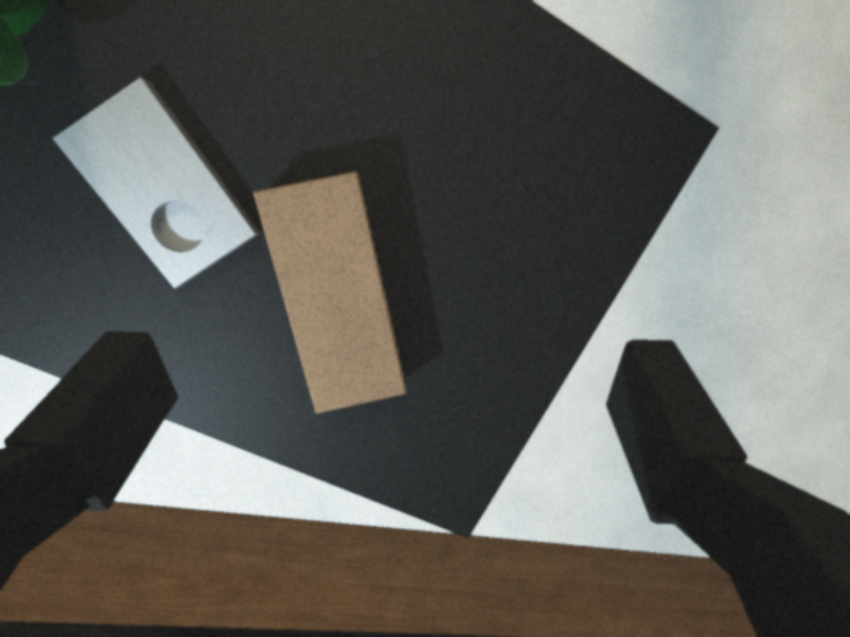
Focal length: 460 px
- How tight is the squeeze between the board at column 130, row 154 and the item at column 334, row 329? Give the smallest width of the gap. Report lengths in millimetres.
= 7
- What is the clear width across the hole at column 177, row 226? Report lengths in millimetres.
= 24
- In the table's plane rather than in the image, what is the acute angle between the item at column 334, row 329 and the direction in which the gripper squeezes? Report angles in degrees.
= 78
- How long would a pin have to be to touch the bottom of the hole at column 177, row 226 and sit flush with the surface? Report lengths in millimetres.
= 7
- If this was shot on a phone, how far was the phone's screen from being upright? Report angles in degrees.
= 75
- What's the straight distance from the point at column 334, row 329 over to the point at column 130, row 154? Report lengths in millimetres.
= 120
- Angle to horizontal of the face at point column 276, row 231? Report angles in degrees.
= 0
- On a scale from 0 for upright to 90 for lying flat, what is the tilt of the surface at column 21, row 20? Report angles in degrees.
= 0
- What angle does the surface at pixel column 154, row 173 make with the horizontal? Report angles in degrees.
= 0
